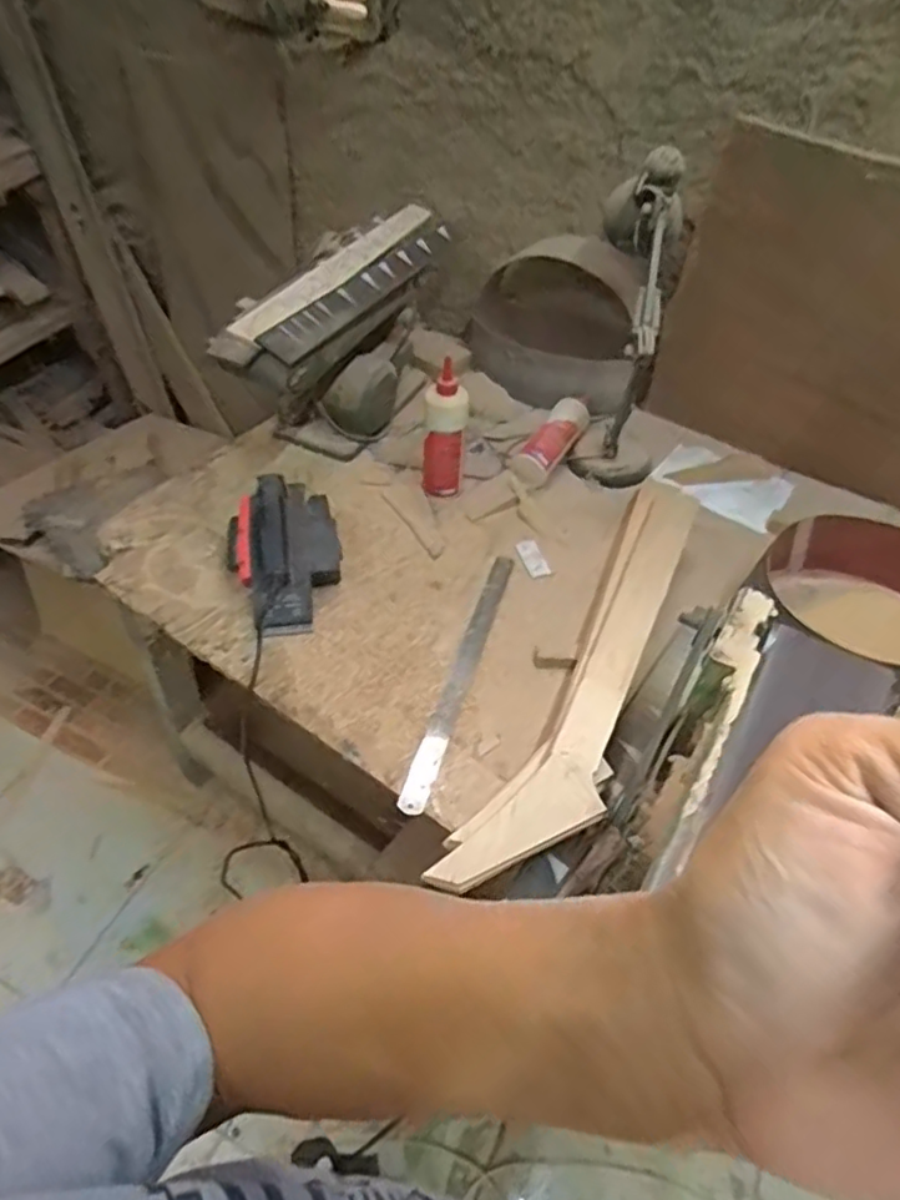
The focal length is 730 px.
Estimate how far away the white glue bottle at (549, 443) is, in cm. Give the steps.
Edges: (582, 402), (520, 481)
Actual size across the line of sight ≈ 17.3 cm
Apparent size = √((582 - 520)² + (481 - 402)²) = 100 px
Distance = focal length × actual size / apparent size = 730 × 17.3 / 100 = 126.3 cm
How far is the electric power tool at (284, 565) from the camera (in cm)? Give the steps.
Edges: (277, 475), (277, 636)
Actual size across the line of sight ≈ 22.3 cm
Apparent size = 636 - 475 = 161 px
Distance = focal length × actual size / apparent size = 730 × 22.3 / 161 = 101.1 cm
